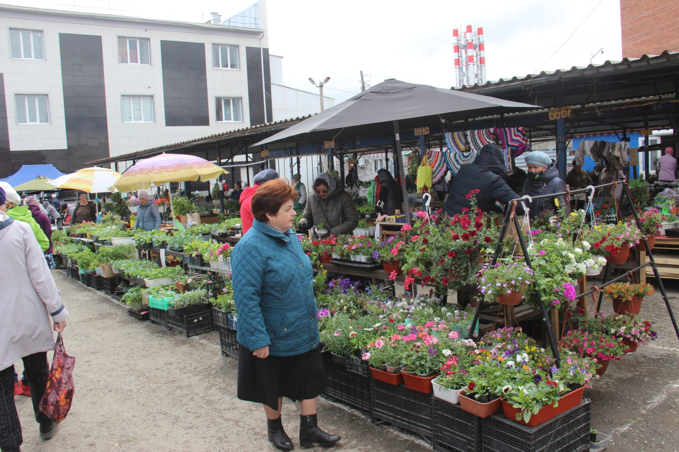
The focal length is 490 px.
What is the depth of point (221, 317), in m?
5.078
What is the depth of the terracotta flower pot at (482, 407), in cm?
263.3
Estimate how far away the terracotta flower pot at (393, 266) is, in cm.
448.0
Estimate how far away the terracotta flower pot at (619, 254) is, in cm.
389.3
